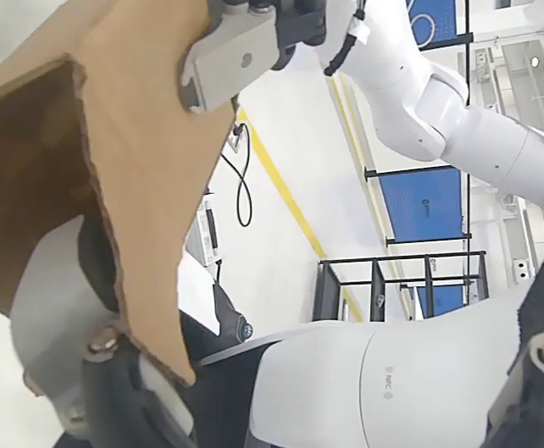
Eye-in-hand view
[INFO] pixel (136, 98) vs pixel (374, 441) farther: pixel (374, 441)
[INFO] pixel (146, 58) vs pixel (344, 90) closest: pixel (146, 58)
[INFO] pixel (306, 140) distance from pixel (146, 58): 2.64 meters
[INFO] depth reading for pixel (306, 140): 2.70 meters
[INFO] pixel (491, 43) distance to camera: 5.04 meters
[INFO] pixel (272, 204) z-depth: 2.15 meters
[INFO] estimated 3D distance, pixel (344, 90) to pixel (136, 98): 3.81 meters
